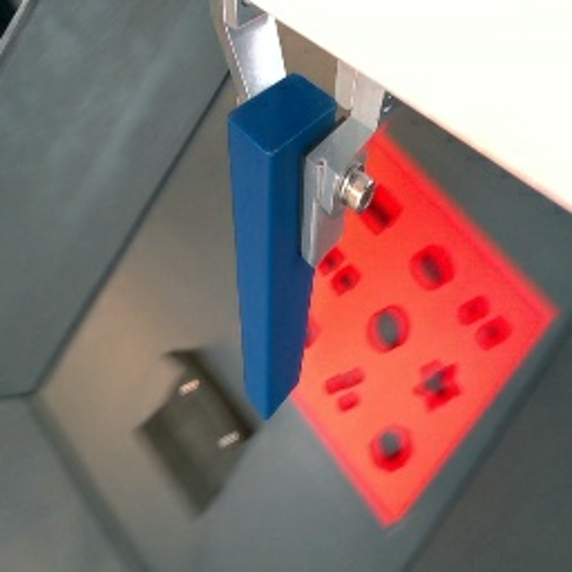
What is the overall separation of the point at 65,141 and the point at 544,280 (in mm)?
598

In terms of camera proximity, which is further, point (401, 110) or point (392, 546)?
point (401, 110)

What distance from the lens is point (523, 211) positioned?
39.9 centimetres

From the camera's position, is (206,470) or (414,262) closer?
(414,262)

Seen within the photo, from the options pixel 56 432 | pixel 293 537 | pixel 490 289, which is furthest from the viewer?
pixel 56 432

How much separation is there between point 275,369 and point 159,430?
13.30 inches

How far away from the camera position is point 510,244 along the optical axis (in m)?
0.399

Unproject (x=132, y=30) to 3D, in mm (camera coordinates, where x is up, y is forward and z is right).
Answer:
(248, 445, -189)

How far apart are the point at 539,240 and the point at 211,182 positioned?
0.412 metres

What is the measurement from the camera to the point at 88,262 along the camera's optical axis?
505 millimetres

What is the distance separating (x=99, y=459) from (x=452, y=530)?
18.43 inches

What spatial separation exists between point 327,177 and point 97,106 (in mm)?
457

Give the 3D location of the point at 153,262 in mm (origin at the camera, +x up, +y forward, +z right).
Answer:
(26, 507, -184)

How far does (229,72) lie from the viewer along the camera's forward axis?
0.504 meters

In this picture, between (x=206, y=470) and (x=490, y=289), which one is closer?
(x=490, y=289)

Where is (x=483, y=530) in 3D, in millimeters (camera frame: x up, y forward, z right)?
(-190, 356, 211)

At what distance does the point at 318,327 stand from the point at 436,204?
0.164 m

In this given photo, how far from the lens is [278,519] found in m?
0.437

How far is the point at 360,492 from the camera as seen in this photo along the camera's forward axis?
1.367 ft

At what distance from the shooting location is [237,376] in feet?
1.525

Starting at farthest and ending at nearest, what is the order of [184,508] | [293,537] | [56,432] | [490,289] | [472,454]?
[56,432] → [184,508] → [293,537] → [472,454] → [490,289]

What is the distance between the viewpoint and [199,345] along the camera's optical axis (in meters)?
0.480

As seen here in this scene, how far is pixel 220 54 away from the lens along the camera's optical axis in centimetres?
49.0
